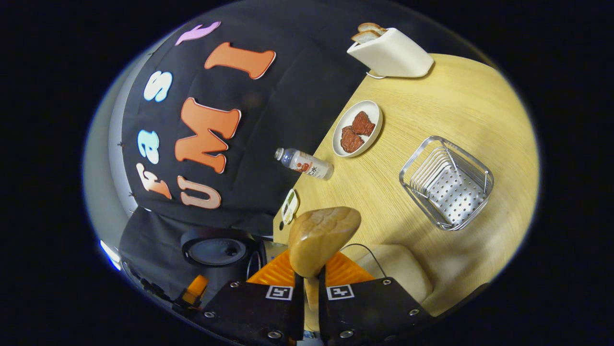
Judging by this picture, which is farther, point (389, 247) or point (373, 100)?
point (373, 100)

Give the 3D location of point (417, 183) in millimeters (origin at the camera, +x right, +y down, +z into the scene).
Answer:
(188, 15, 217)

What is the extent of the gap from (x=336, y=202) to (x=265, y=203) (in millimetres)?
563

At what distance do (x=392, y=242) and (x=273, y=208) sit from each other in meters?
0.782

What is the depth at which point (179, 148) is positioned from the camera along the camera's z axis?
0.565 metres

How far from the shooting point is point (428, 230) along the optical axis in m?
0.168

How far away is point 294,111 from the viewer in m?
0.596

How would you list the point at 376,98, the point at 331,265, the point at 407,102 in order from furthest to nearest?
the point at 376,98, the point at 407,102, the point at 331,265

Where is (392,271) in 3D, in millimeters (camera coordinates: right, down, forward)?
(116, 149, 149)

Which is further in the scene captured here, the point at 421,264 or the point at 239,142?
the point at 239,142

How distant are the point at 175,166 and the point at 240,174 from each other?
0.403 m

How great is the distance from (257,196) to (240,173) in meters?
0.191

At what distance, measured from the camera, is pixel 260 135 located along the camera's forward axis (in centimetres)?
63.9

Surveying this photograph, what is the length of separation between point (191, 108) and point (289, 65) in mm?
476

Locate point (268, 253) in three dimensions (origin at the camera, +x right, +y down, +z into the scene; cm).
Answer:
(-10.6, 23.7, 36.2)

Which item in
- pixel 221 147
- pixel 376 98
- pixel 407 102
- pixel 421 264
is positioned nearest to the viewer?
pixel 421 264

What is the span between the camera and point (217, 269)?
0.405m

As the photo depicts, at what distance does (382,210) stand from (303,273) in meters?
0.240

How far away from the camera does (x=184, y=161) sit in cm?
61.4

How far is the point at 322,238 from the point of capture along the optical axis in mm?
77

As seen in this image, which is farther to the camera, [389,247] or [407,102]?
[407,102]

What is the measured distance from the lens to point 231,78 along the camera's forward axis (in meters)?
0.454

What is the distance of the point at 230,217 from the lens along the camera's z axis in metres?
0.874
